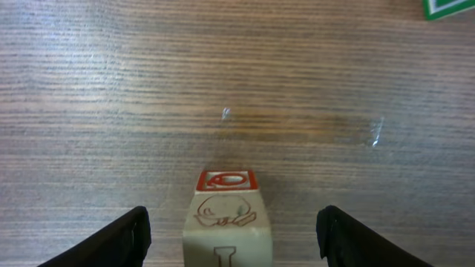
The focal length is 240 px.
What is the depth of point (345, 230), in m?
0.078
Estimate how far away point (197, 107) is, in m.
0.131
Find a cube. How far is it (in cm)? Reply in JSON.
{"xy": [226, 231], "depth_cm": 8.0}
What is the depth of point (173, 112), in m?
0.131
